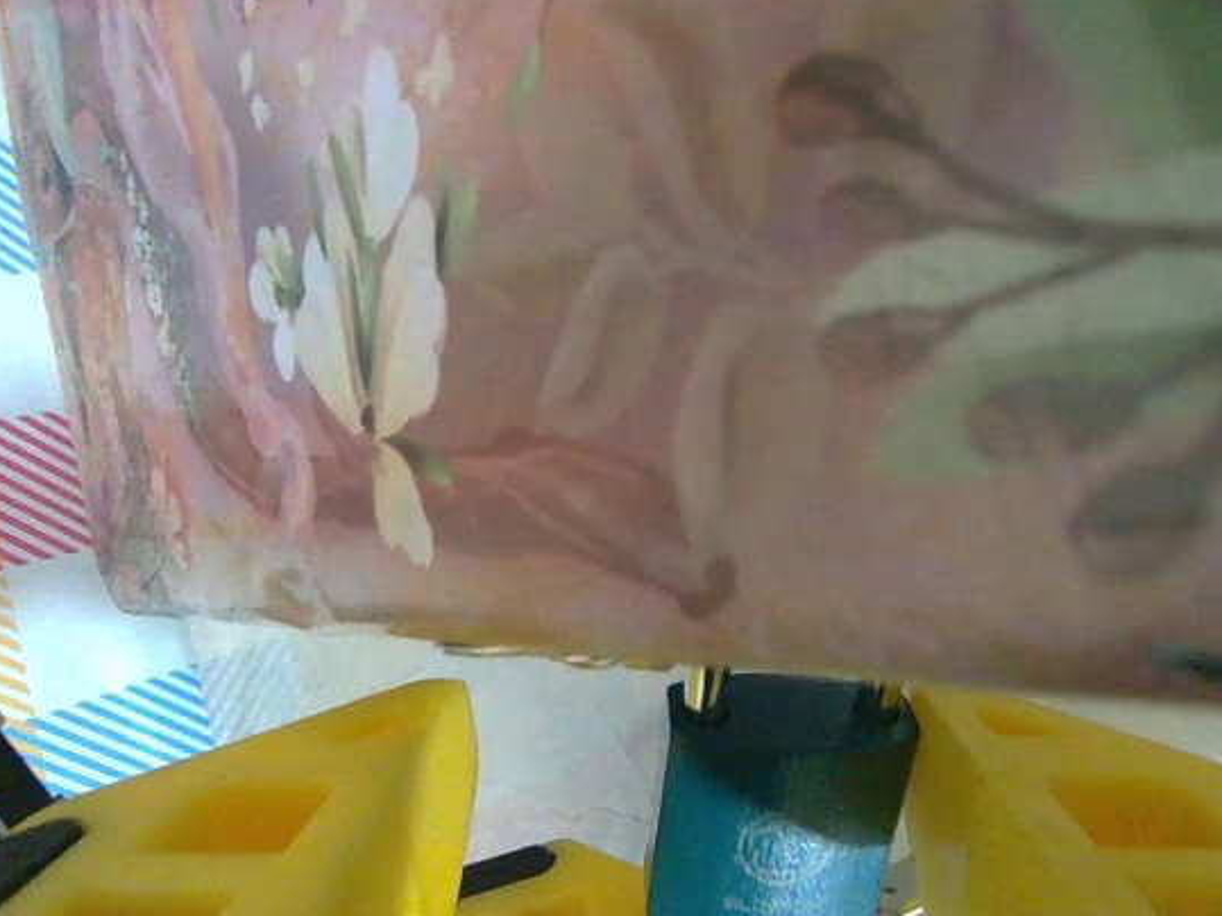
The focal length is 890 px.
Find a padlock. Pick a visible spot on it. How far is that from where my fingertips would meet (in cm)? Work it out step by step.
Where the fingertips would meet: pixel (683, 710), depth ≈ 9.3 cm
Padlock: pixel (787, 769), depth ≈ 7.5 cm
Ahead = object depth - fingertip depth = 7.5 - 9.3 = -1.8 cm
Right of the fingertips ≈ 0.9 cm
Down from the fingertips ≈ -0.2 cm
Total distance = sqrt(ahead^2 + right^2 + down^2) = sqrt((-1.8)^2 + 0.9^2 + (-0.2)^2) = 2.0 cm
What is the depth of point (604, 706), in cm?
20.1
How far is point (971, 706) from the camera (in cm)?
7.9
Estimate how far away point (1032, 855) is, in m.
0.057
